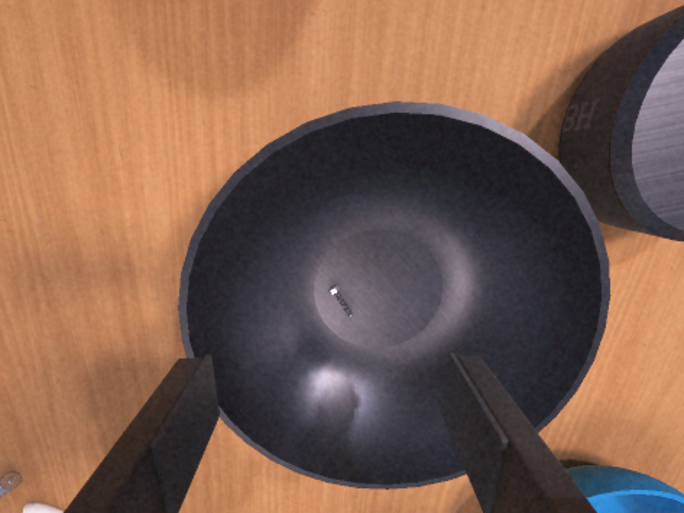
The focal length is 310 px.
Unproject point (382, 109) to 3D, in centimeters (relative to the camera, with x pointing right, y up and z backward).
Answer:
(1.2, 4.4, -9.5)

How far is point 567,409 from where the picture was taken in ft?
0.599

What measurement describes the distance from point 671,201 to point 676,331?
0.332ft

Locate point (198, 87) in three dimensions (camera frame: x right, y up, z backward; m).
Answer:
(-0.061, 0.072, -0.133)

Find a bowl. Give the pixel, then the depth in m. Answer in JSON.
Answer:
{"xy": [411, 276], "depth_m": 0.154}

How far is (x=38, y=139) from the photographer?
138 mm

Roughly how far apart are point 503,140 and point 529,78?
0.191 feet

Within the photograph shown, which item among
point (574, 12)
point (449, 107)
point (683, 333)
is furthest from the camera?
point (683, 333)

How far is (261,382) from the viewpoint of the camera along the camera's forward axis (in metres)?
0.145

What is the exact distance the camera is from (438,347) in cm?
16.3

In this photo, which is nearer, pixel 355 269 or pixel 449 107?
pixel 449 107

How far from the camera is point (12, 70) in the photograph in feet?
0.427

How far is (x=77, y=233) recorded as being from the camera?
150mm

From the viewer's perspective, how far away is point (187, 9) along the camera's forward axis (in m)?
0.125

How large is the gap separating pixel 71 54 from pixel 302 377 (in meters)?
0.174

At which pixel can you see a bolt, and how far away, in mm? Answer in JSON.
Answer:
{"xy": [340, 299], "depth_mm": 153}

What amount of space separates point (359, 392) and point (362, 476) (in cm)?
3.7

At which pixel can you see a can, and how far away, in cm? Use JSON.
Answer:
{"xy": [645, 129], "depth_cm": 10.7}

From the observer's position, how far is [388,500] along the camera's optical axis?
20.3 cm

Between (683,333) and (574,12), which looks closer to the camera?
(574,12)
